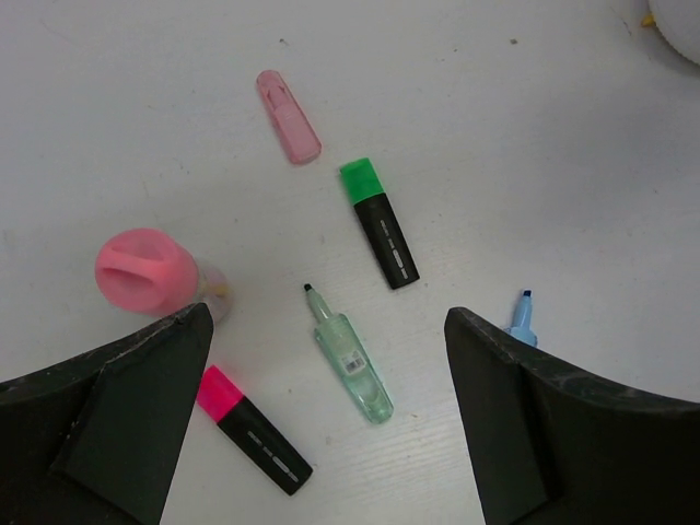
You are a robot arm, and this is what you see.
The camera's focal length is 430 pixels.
Question: Which one is closer up, the pink eraser at (287, 131) or the pink-capped black highlighter at (254, 430)?
Answer: the pink-capped black highlighter

Question: Which one is closer up, the pale green pen at (352, 359) or the pink-capped glue stick at (148, 275)?
Answer: the pink-capped glue stick

Question: how wide the pink eraser at (287, 131) is?
Answer: approximately 0.03 m

